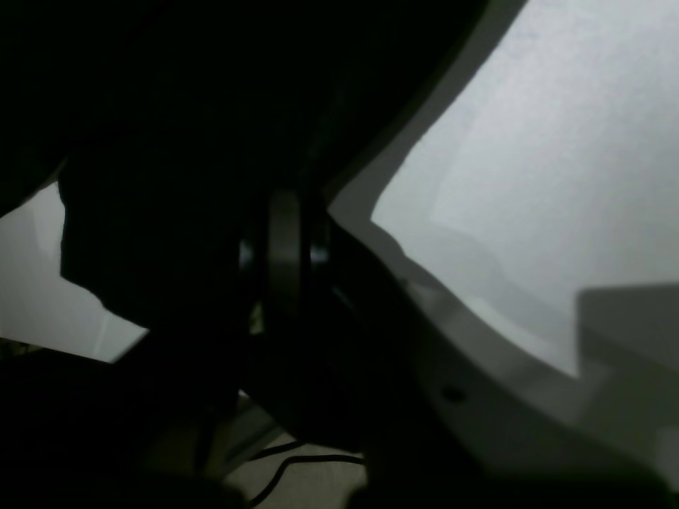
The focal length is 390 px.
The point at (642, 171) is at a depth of 3 in.
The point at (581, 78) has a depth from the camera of 3 in.
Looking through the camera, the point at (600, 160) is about 3 in away.
